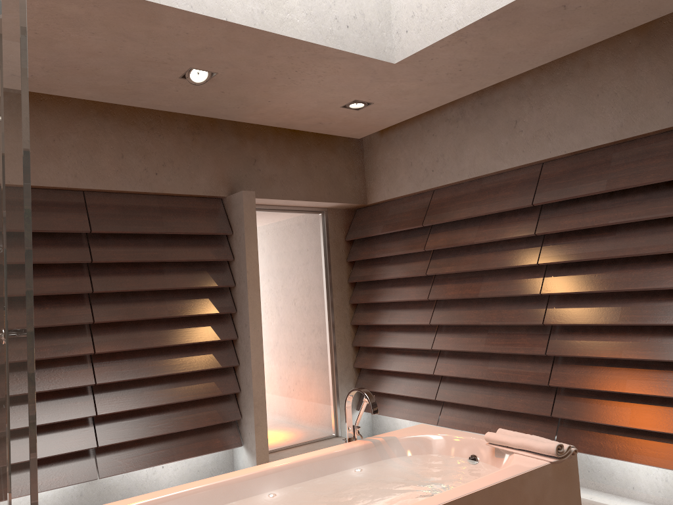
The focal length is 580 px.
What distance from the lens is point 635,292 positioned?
3289mm

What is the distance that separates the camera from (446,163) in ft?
14.4

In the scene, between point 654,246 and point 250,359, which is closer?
point 654,246

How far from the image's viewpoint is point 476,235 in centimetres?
411

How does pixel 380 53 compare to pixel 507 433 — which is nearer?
pixel 507 433

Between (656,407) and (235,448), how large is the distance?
2.76 meters

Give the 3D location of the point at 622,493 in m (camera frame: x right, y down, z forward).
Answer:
(1.69, 1.42, 3.44)

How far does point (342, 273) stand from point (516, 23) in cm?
282

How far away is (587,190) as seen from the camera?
11.2 ft

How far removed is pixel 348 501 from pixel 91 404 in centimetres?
206

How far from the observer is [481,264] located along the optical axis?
4.06 metres

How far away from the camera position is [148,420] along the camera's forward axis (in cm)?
381

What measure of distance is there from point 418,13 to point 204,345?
8.46ft

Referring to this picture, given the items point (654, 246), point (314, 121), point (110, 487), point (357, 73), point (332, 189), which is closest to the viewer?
point (654, 246)

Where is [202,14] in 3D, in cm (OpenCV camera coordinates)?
(-60, -106, 260)

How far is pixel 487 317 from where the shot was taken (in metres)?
4.03

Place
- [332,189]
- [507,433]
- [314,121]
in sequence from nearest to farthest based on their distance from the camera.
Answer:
[507,433], [314,121], [332,189]

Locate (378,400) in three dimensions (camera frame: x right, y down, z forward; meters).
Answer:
(0.36, 1.27, 5.00)

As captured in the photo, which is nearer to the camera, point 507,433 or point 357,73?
point 507,433

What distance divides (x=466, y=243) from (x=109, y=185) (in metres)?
2.47

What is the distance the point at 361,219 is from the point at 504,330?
5.79 feet

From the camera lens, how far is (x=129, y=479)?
382cm

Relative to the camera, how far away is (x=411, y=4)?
10.5 ft
